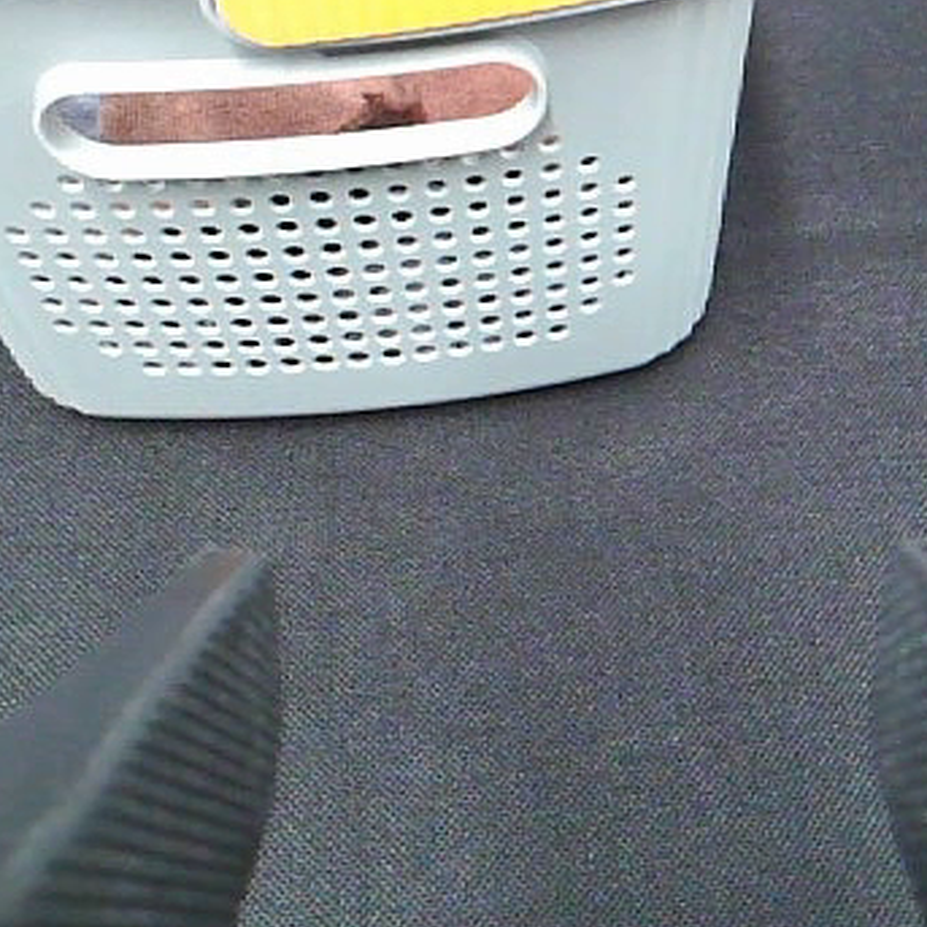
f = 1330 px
Input: For alignment with the grey basket at pixel (390, 258), would you move the gripper left or right?
Output: left
